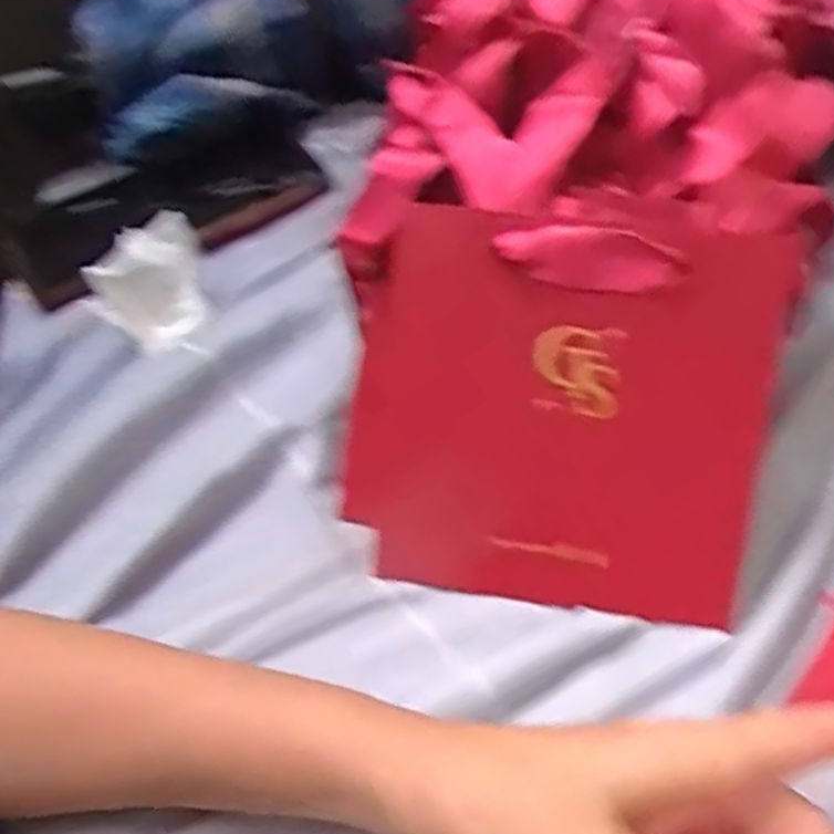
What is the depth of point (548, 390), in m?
0.30
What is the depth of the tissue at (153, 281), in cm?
39.8
